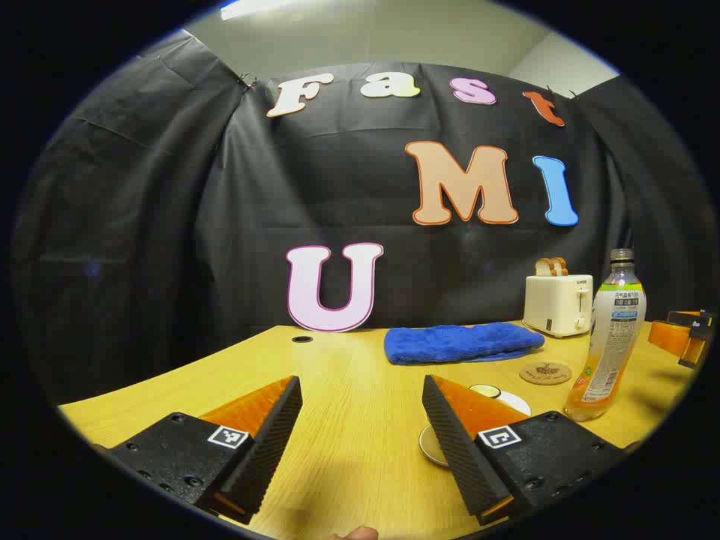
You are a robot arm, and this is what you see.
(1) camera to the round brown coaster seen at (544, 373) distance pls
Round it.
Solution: 0.24 m.
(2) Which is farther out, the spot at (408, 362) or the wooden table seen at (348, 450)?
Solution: The spot at (408, 362).
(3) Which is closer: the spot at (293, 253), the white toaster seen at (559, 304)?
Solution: The white toaster seen at (559, 304).
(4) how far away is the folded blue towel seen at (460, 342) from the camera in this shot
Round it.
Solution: 0.41 m.
